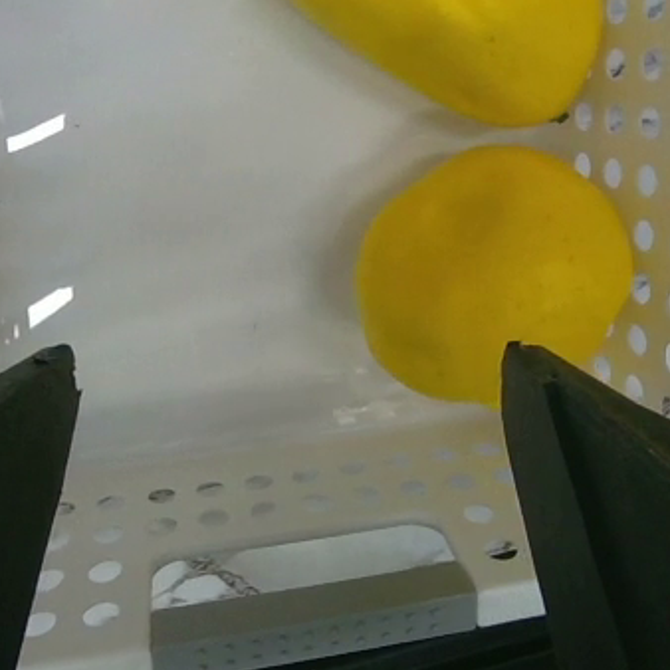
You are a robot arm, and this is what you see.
Seen from the camera, the yellow fruit @ column 504, row 250 lies at a depth of 20 cm.
Along the gripper's pointing direction, the basket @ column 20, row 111 lies ahead of the fingertips by 9 cm.
Compared with the fingertips, the yellow fruit @ column 504, row 250 sits off to the side by 5 cm right.
To line the gripper up with the basket, it needs to move 8 cm left.
